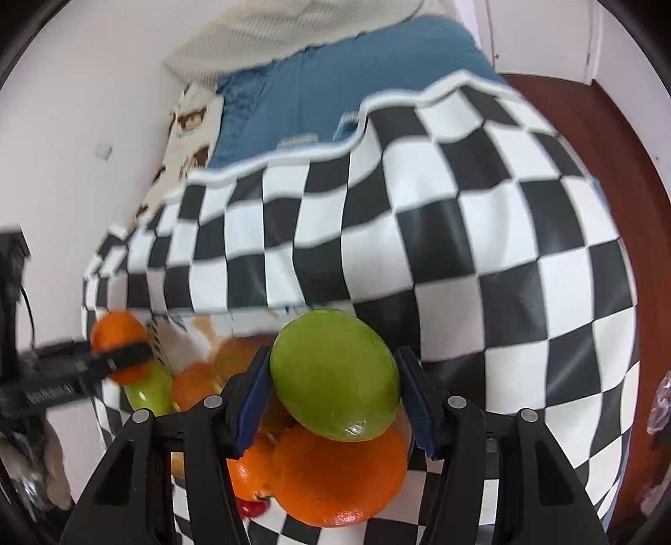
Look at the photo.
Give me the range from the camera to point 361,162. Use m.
Roughly 0.183 m.
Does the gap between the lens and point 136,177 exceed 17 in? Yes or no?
Yes.
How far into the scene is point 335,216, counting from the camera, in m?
Roughly 0.176 m.
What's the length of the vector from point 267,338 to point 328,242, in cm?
Roughly 7.4 cm.
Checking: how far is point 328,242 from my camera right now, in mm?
Roughly 171 mm.
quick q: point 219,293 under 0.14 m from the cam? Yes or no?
No.
